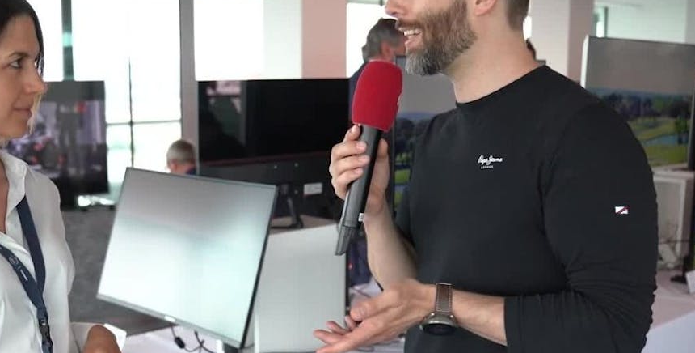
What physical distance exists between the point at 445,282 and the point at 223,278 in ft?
2.34

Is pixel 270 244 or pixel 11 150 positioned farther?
pixel 11 150

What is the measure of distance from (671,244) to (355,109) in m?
2.35

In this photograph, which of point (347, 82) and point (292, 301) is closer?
point (292, 301)

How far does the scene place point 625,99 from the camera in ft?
10.9

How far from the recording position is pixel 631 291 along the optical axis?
1.09 meters

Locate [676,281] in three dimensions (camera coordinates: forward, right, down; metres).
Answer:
(3.13, 1.19, 0.38)

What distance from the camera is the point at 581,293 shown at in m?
1.09

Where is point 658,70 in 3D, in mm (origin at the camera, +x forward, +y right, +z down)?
(3379, 1205, -408)

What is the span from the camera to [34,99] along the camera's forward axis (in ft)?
4.23

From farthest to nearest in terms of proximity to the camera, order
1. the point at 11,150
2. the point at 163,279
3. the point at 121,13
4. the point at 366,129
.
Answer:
the point at 121,13
the point at 11,150
the point at 163,279
the point at 366,129

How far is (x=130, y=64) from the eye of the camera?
9116 millimetres

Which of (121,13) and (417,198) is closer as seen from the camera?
(417,198)

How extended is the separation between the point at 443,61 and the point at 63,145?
9.01ft

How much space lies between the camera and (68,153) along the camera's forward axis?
11.9 ft

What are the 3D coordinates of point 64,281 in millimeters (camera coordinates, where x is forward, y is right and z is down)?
(1342, -463, 171)

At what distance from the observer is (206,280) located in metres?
1.83

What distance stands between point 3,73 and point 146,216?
0.79 metres

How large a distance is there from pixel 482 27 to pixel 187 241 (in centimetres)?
92

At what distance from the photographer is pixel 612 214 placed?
1082mm

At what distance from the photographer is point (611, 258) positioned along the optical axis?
1.08 metres

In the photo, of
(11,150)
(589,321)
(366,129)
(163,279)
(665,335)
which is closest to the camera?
(589,321)

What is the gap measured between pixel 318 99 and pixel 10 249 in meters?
2.36
